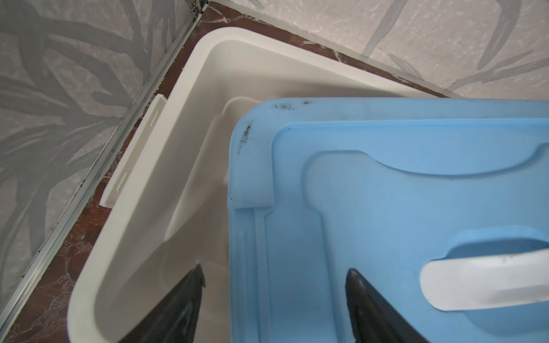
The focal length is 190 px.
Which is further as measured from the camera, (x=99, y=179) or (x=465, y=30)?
(x=465, y=30)

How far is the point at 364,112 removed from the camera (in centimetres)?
14.2

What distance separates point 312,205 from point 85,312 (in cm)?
14.0

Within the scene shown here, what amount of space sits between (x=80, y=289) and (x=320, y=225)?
0.144 meters

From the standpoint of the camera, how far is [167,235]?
0.558 feet

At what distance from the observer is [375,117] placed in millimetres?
142

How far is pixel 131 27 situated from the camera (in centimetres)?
32.2

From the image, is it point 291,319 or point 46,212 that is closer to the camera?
point 291,319

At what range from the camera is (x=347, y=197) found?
5.11 inches

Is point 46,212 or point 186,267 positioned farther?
point 46,212

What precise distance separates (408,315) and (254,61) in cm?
21.8

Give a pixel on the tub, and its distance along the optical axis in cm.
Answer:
[190, 119], 15.9 cm

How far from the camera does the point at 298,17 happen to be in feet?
1.359

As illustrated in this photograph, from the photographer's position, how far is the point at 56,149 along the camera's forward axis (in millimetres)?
275

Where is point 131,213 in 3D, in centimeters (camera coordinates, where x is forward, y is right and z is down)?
(12.2, -9.0, 2.5)

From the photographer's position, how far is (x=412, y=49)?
0.393 meters

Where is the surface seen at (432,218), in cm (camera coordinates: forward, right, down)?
(13.5, 11.2, 3.1)

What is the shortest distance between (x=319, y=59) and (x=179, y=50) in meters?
0.307
